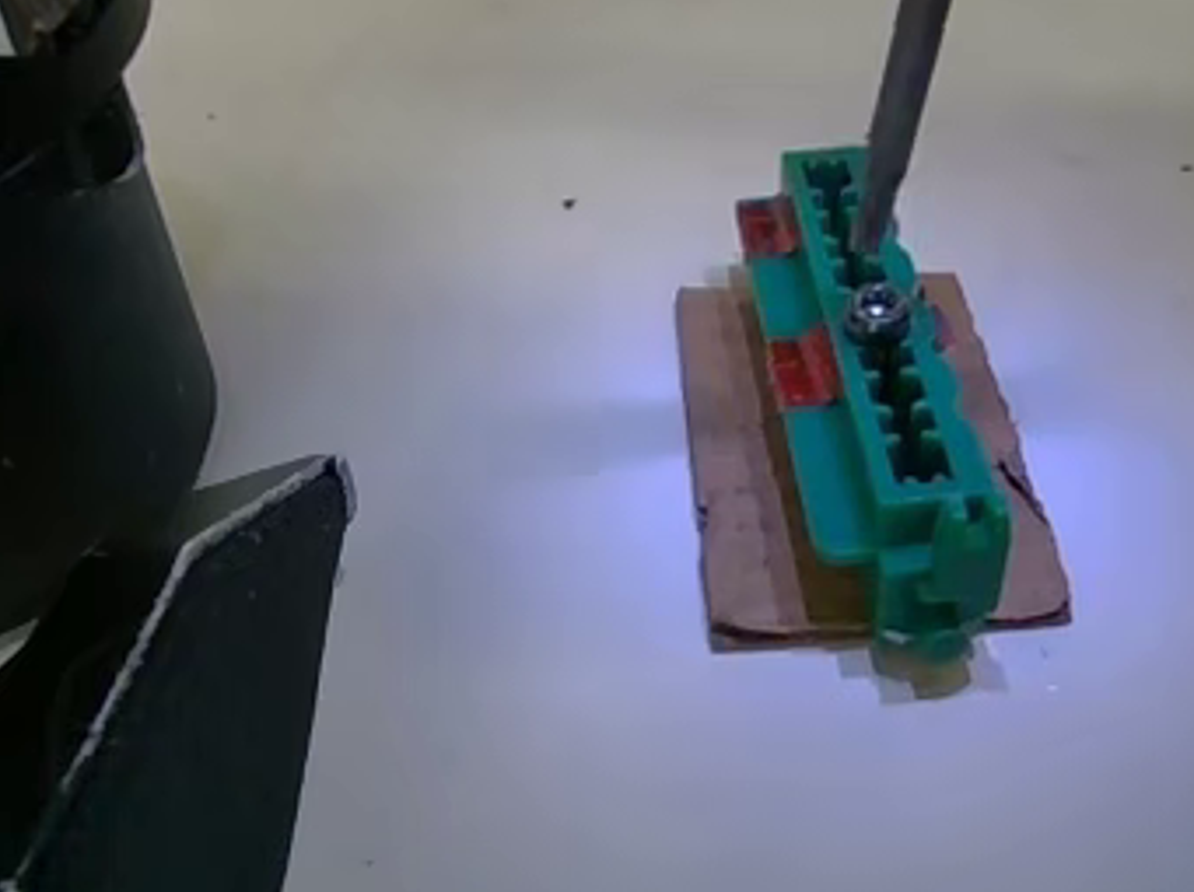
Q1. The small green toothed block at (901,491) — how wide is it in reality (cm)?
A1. approximately 1.3 cm

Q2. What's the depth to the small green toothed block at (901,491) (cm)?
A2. approximately 9.5 cm

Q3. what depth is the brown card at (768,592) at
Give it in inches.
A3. approximately 4.2 in

